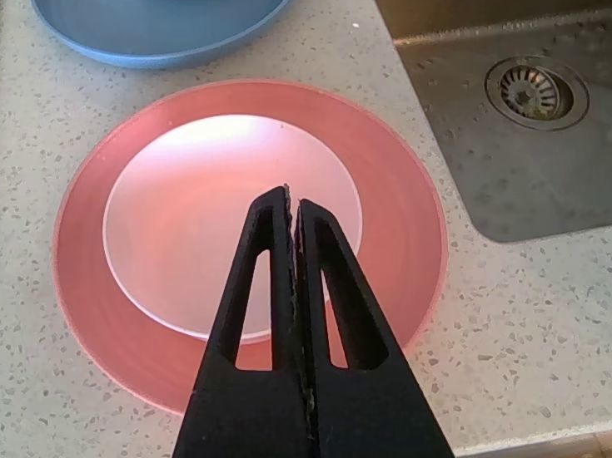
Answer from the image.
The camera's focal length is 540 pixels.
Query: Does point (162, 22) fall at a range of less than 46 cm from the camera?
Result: yes
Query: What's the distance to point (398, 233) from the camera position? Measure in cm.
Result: 27.0 cm
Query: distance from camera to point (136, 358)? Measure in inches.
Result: 9.2 in
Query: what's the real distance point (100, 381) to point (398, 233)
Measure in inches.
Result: 6.4 in
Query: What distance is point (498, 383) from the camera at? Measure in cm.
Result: 26.1 cm
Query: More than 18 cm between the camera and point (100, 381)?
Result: yes
